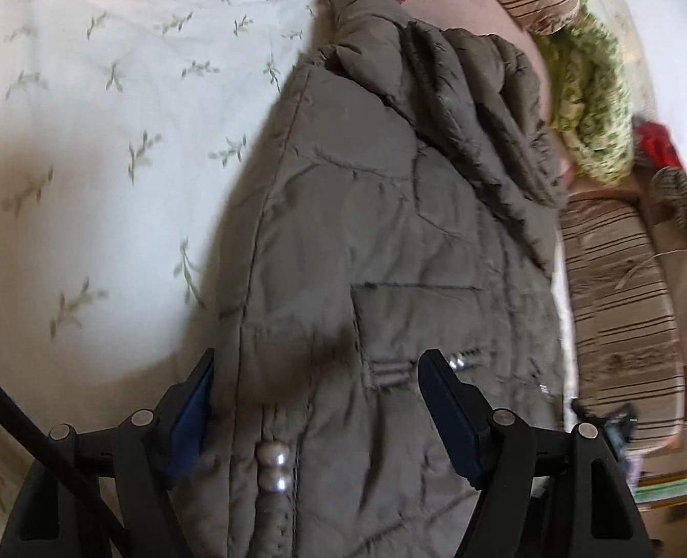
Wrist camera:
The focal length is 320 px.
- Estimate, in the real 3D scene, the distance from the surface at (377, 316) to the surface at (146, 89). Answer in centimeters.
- Best guess: 16.1cm.
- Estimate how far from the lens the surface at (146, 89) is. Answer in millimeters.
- It's roughly 109mm from the lens.
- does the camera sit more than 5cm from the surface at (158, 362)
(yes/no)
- yes
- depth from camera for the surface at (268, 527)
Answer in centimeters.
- Estimated at 8.1cm.
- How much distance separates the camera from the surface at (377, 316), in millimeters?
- It's 150mm away.
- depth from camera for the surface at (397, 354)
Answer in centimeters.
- The camera is 15.3cm from the surface at (397, 354).
